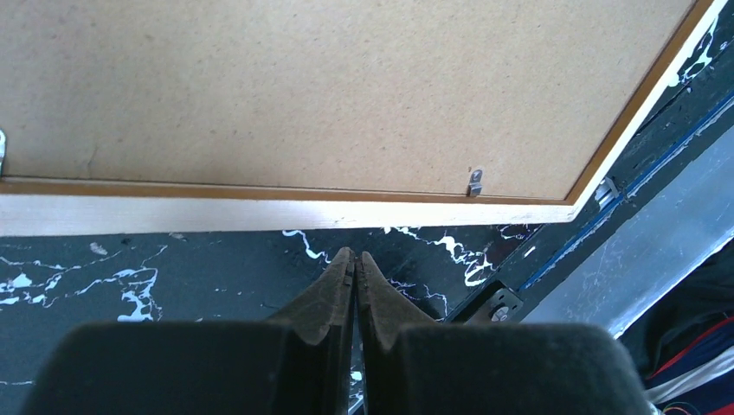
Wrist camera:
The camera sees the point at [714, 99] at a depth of 31.5 cm.
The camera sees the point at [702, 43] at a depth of 25.5 cm.
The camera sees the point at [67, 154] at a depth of 11.1 cm.
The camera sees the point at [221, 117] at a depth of 12.7 cm.
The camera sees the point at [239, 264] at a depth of 18.1 cm.
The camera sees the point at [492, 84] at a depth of 17.5 cm.
